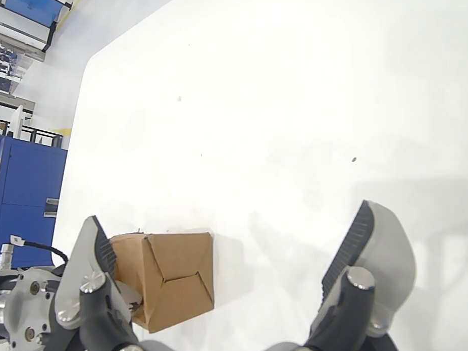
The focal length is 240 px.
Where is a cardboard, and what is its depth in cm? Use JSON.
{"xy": [168, 269], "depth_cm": 21.7}
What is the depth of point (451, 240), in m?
0.140
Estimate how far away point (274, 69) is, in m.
0.239
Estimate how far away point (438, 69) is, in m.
0.152
